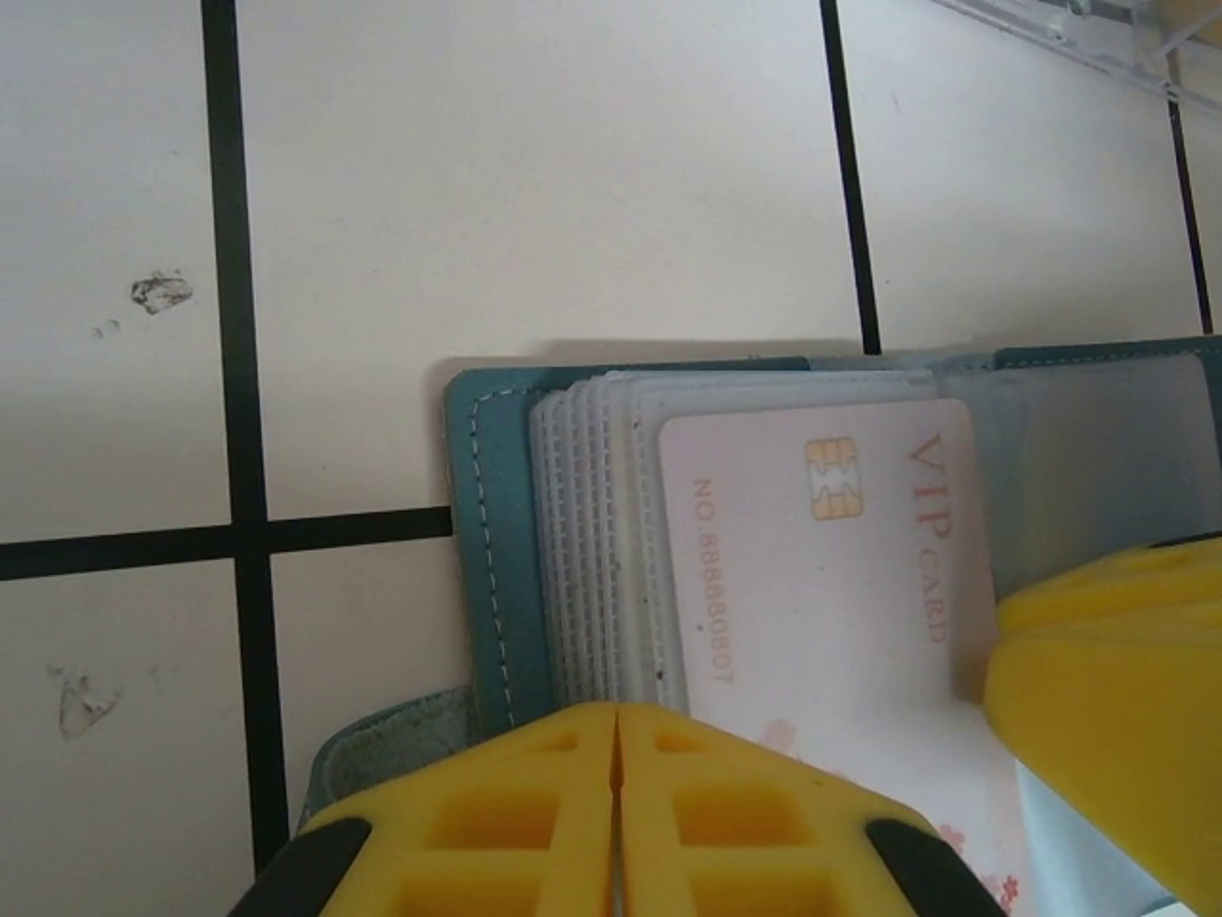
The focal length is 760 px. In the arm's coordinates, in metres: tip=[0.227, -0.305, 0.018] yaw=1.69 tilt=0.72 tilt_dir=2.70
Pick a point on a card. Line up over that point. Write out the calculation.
Card: at (821, 574)
Going straight down, the gripper lands at: (583, 720)
Offset right in the image ≈ 0.031 m
Offset up in the image ≈ 0.020 m
Image right, in the arm's axes = (cos(yaw), sin(yaw)) = (cos(1.69), sin(1.69)) = (-0.119, 0.993)
Image up, in the arm's axes = (-sin(yaw), cos(yaw)) = (-0.993, -0.119)
Move = offset right × image right + offset up × image up = 0.031 × (-0.119, 0.993) + 0.020 × (-0.993, -0.119) = (-0.024, 0.028) m
New position = tip + move = (0.227, -0.305) + (-0.024, 0.028) = (0.203, -0.277) m
Distance to move = √((-0.024)² + 0.028²) = 0.037 m
Lined up already (within 0.02 m)? 0.037 ≥ 0.02, so no
